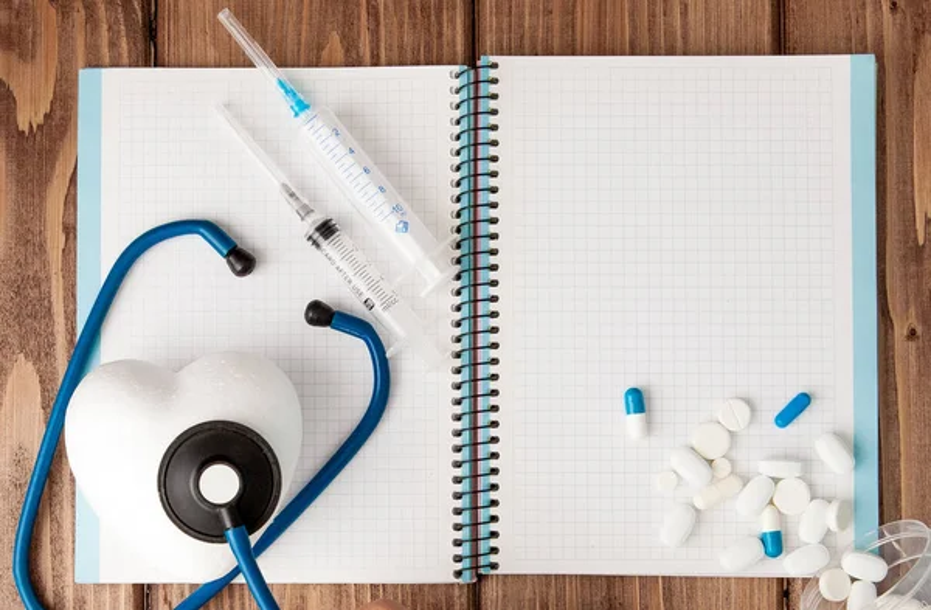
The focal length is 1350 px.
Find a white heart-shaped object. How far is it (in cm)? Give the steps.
Location: (149, 427)
Endpoints: (90, 505), (273, 365)
Size in pixels = √((273 − 90)² + (505 − 365)²) = 230 px
Physical size ≈ 8.6 cm
Distance = focal length × physical size ÷ size in pixels = 1350 × 8.6 ÷ 230 = 50.5 cm
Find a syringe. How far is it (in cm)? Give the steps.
Location: (354, 174)
Endpoints: (221, 13), (447, 280)
Size in pixels = √((447 − 221)² + (280 − 13)²) = 350 px
Physical size ≈ 14.2 cm
Distance = focal length × physical size ÷ size in pixels = 1350 × 14.2 ÷ 350 = 54.8 cm
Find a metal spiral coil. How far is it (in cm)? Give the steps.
Location: (474, 318)
Endpoints: (474, 575), (478, 67)
Size in pixels = √((478 − 474)² + (575 − 67)²) = 508 px
Physical size ≈ 20.8 cm
Distance = focal length × physical size ÷ size in pixels = 1350 × 20.8 ÷ 508 = 55.3 cm
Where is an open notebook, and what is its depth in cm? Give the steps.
Location: (536, 305)
Endpoints: (83, 286), (871, 298)
Size in pixels = √((871 − 83)² + (298 − 286)²) = 788 px
Physical size ≈ 32.3 cm
Distance = focal length × physical size ÷ size in pixels = 1350 × 32.3 ÷ 788 = 55.3 cm
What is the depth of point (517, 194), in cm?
55.6
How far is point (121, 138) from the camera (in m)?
0.555
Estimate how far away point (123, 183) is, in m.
0.555
